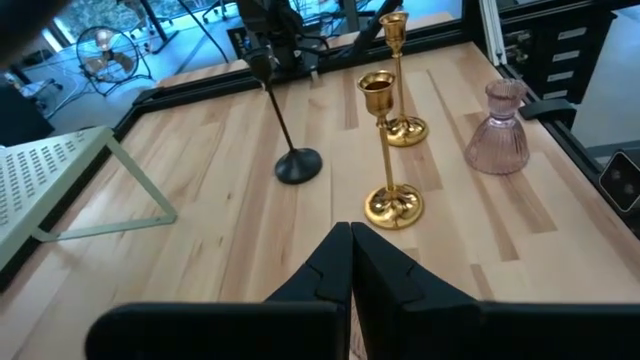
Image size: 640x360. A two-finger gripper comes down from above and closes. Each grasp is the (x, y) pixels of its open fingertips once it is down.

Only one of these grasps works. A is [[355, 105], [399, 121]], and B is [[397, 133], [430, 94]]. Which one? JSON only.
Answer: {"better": "A", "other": "slips"}

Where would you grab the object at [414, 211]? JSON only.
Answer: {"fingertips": [[350, 111], [409, 111]]}

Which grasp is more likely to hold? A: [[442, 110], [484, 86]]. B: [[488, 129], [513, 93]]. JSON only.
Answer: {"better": "B", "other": "misses"}

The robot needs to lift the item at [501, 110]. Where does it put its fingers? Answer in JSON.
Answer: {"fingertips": [[473, 102], [531, 122]]}

